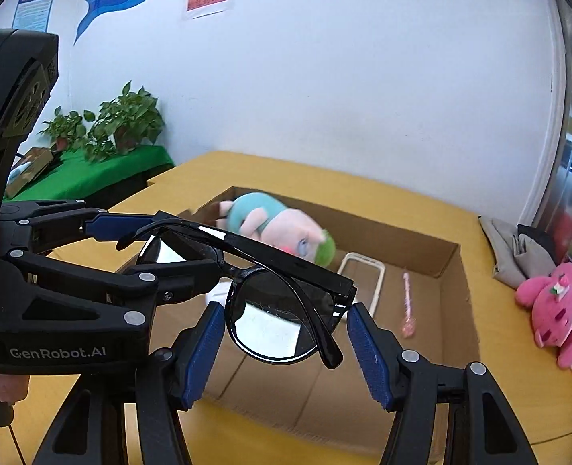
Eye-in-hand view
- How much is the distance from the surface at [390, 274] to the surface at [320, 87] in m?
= 0.646
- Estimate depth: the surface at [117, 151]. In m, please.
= 0.984
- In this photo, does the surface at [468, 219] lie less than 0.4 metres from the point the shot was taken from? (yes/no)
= no
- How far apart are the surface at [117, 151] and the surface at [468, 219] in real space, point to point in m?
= 1.526
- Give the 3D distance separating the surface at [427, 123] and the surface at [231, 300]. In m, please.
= 0.805
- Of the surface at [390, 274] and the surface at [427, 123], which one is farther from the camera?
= surface at [427, 123]
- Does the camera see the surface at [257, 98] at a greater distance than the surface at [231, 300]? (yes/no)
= yes
